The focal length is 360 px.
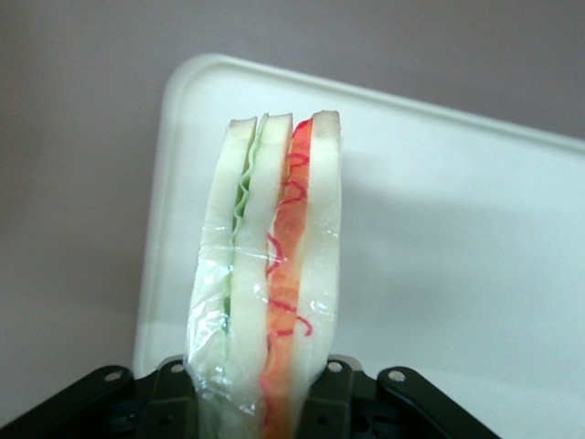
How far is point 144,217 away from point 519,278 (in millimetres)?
278

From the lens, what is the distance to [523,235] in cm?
24.9

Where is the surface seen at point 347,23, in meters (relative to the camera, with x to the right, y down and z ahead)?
(0.033, -0.125, 0.220)

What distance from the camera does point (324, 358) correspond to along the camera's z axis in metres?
0.10

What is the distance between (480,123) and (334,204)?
0.17 meters

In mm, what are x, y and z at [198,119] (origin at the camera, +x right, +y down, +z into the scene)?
(-65, -70, 238)

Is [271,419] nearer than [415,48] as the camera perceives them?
Yes

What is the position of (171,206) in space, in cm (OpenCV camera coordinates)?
(-8.9, -1.3, 25.5)

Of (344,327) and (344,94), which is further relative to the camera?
(344,327)

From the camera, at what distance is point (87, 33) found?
22.9 centimetres

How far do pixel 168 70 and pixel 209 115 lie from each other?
1.53 inches

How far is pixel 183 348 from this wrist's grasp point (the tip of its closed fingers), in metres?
0.15

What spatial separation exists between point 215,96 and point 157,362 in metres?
0.21

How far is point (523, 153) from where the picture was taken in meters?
0.23

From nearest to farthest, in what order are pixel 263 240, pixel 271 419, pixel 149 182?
pixel 271 419, pixel 263 240, pixel 149 182

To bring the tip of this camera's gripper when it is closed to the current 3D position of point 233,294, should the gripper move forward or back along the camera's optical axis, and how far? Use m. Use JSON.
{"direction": "back", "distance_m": 0.060}

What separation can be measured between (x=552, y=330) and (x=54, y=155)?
0.39 metres

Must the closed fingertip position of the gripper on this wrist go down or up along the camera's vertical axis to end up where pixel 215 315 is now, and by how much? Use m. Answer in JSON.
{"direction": "up", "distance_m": 0.026}

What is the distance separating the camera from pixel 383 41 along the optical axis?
222 mm

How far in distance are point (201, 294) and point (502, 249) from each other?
0.23 meters

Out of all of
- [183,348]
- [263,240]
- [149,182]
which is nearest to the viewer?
[263,240]

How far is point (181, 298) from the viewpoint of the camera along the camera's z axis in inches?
10.74

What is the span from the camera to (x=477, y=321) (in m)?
0.27

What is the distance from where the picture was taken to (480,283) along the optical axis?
0.850 ft

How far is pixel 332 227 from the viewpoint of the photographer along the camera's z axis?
0.11m

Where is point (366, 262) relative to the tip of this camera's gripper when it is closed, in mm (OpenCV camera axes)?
(65, -25, 95)

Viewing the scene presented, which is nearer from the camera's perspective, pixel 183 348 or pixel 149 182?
pixel 149 182
